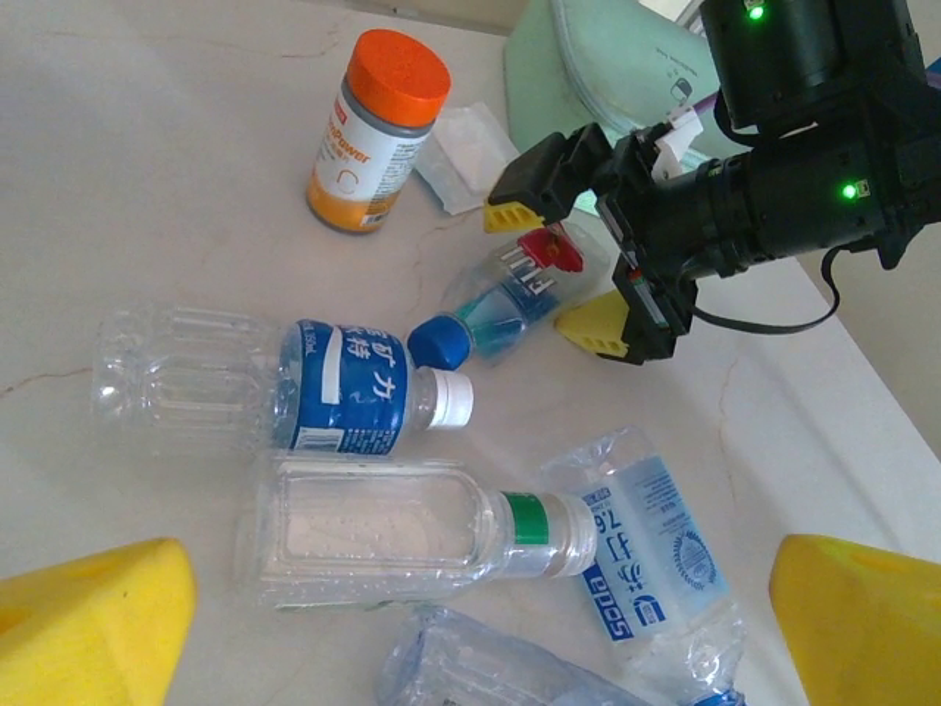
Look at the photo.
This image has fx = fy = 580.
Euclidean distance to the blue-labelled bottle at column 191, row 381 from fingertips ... 18.0 centimeters.
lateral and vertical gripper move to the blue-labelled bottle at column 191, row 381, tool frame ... 11.5 centimeters to the left / 3.9 centimeters down.
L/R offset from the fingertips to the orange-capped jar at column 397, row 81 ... 3.9 centimeters to the left.
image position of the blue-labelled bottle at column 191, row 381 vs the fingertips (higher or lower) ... Higher.
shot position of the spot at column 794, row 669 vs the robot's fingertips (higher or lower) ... Lower.
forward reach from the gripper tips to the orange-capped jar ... 24.2 centimeters.
